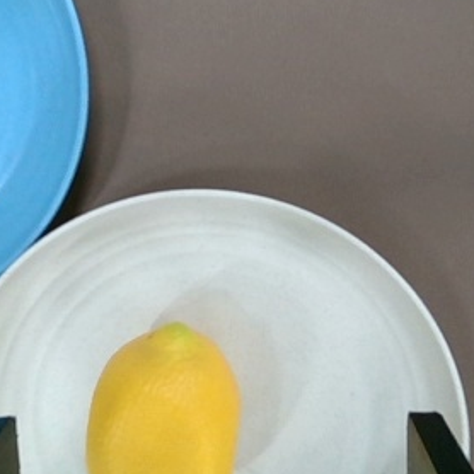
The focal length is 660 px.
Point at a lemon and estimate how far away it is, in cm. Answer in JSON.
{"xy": [161, 435], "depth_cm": 23.7}
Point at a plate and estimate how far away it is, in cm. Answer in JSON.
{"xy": [346, 300], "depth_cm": 29.2}
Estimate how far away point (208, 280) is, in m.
0.29
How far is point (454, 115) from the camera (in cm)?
29.2
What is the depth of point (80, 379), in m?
0.30
